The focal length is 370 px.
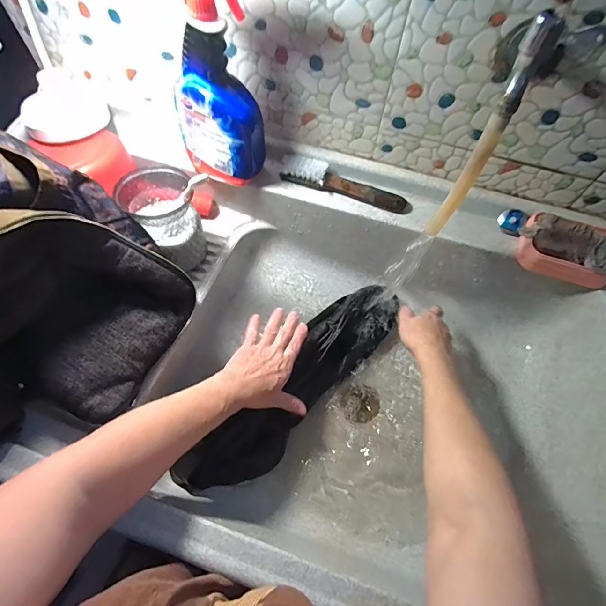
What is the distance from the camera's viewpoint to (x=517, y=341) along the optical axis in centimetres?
62.4

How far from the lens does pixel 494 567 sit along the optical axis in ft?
0.851

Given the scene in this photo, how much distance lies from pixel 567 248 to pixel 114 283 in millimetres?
586

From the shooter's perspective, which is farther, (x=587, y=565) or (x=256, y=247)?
(x=256, y=247)

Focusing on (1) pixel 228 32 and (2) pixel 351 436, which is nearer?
(1) pixel 228 32

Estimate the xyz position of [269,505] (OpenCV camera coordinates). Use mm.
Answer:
(-46, 285, 517)

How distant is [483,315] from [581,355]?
0.163 m

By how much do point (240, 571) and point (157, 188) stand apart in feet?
1.621

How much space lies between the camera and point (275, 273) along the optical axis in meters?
0.688

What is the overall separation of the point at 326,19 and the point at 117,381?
1.610 ft

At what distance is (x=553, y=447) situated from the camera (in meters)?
0.517

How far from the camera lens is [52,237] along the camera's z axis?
0.379m

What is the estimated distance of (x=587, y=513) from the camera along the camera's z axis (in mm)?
428

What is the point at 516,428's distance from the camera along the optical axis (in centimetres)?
57.2

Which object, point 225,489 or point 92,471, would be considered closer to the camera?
point 92,471

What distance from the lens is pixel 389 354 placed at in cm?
65.7

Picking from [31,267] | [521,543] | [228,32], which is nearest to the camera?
[521,543]

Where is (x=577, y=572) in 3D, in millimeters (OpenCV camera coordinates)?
(310, 304, 416)

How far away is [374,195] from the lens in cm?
56.6

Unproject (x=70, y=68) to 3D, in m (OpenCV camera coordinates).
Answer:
(-0.387, -0.390, 0.610)

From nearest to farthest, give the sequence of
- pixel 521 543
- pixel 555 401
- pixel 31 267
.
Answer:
1. pixel 521 543
2. pixel 31 267
3. pixel 555 401

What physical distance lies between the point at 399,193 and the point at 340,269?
17.0 centimetres

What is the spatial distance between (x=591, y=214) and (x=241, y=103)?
523 mm
